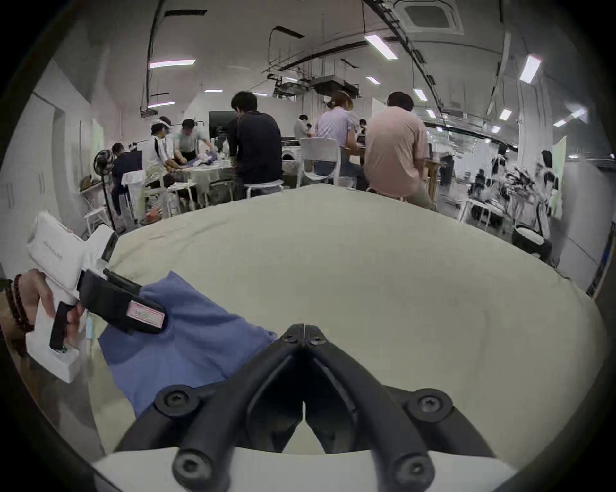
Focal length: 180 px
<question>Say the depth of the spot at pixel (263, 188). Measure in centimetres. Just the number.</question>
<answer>122.9</answer>
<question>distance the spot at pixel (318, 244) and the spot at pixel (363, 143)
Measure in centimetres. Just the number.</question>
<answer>139.6</answer>
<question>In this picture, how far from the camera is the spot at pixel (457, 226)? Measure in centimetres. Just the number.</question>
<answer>56.7</answer>
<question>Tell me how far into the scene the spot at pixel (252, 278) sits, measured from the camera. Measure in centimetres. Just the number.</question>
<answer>29.7</answer>
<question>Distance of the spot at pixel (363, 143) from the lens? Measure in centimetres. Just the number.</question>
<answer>138.3</answer>
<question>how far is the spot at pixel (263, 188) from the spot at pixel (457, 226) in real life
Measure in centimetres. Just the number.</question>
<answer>117.2</answer>
